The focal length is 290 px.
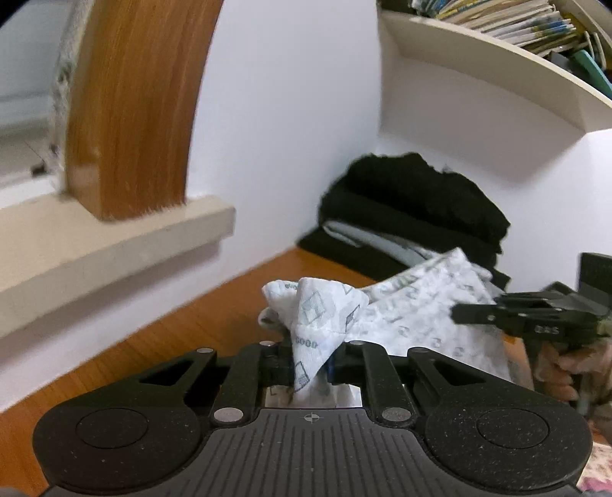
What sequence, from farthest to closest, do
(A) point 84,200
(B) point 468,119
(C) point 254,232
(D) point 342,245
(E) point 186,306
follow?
1. (B) point 468,119
2. (D) point 342,245
3. (C) point 254,232
4. (E) point 186,306
5. (A) point 84,200

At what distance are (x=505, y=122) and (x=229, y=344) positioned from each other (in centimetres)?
73.5

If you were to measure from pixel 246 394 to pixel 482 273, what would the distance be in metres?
0.47

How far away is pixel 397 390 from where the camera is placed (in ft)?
0.22

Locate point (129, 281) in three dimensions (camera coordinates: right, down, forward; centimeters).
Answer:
(-15.7, 1.9, 21.0)

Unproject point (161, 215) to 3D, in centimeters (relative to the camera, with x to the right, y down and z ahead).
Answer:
(-11.6, -3.4, 19.9)

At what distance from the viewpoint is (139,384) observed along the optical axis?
0.208 ft

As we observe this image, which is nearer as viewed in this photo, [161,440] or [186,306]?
[161,440]

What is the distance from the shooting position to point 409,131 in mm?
639

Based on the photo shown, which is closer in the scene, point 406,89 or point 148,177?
point 148,177

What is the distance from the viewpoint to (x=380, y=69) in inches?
19.36

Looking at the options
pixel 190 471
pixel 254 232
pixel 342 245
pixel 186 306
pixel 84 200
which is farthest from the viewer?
pixel 342 245

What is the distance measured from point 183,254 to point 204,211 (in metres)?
0.06

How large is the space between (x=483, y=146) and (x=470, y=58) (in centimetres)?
22.8

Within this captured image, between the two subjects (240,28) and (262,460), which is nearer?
(262,460)

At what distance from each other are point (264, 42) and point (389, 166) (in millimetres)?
293

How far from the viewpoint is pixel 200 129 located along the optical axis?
0.21 metres

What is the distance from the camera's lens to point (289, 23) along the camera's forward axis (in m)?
0.23

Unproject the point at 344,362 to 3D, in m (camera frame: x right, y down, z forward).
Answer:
(0.011, 0.037, 0.098)

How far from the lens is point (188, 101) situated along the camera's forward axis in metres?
0.18

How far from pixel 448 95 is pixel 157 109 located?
66.6cm

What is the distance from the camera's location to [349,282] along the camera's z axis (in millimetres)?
407

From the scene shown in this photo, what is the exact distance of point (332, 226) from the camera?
49.7cm
